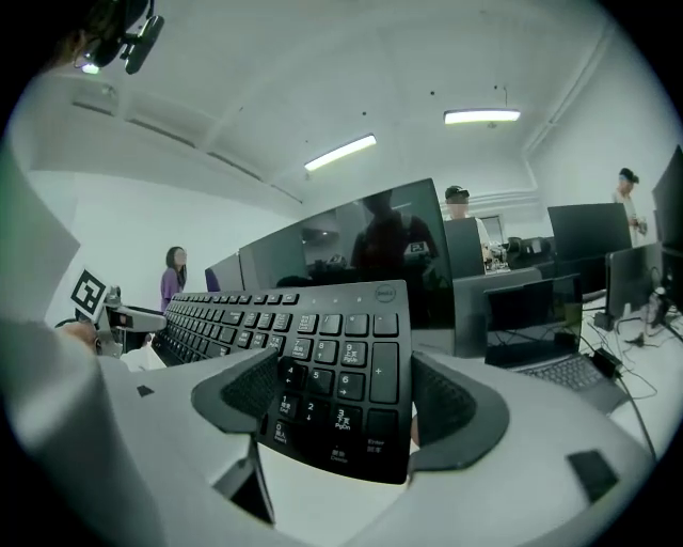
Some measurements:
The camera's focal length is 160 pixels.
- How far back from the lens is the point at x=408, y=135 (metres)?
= 2.24
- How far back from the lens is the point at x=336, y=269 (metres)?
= 0.36
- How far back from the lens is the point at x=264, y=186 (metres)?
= 3.11
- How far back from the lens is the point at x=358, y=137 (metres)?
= 2.31
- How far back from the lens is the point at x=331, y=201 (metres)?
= 3.85
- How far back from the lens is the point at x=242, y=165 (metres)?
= 2.56
